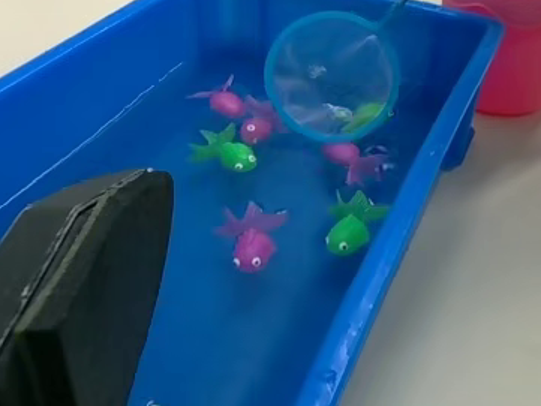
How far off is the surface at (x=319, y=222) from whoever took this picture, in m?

It's about 0.272 meters away.

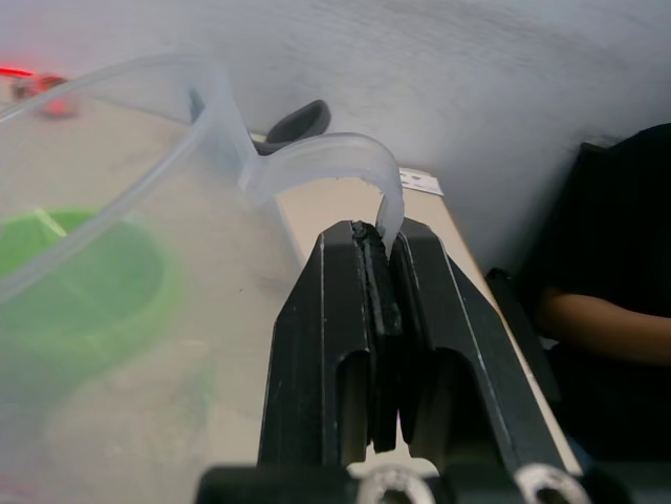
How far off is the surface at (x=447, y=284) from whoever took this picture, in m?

It's about 0.065 meters away.

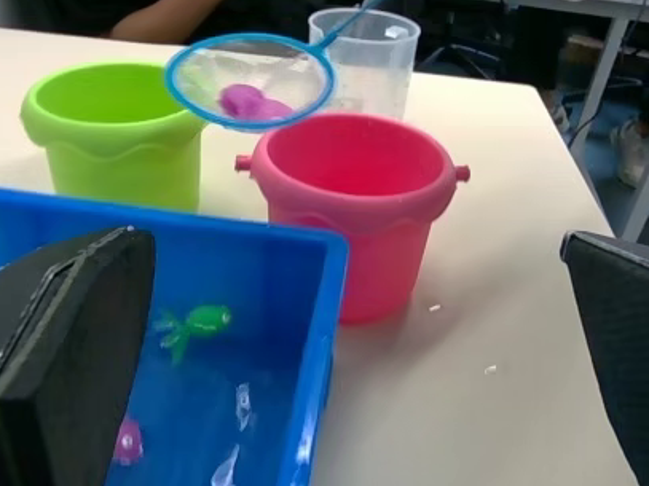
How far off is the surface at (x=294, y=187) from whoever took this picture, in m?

It's about 0.290 meters away.

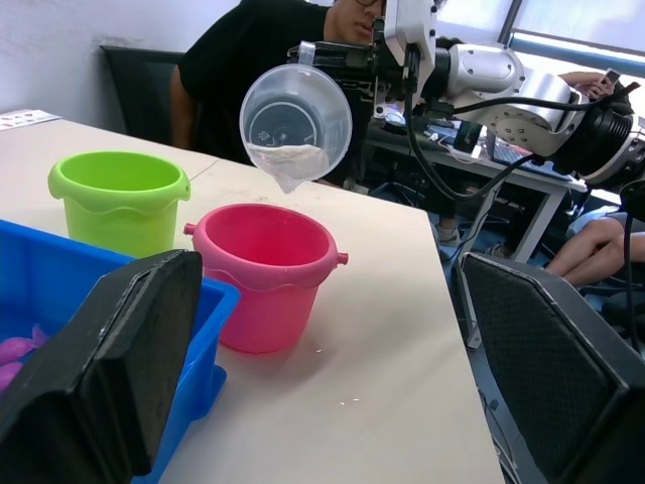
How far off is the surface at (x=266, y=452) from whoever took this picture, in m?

It's about 0.230 meters away.

